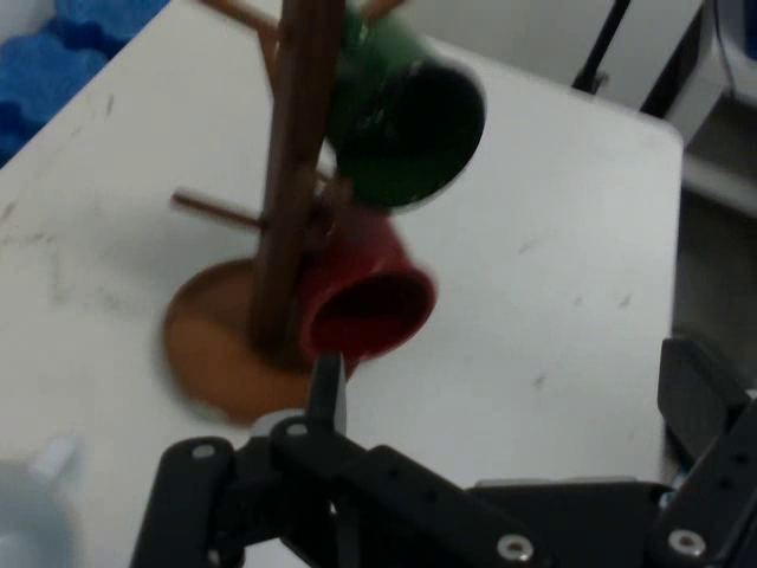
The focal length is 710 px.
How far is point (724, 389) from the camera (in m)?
0.147
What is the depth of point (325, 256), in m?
0.466
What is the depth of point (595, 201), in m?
0.757
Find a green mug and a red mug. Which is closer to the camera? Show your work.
Green mug: at (408, 113), depth ≈ 42.8 cm
Red mug: at (367, 301), depth ≈ 55.1 cm
Depths: 42.8 < 55.1
Closer to the camera: green mug
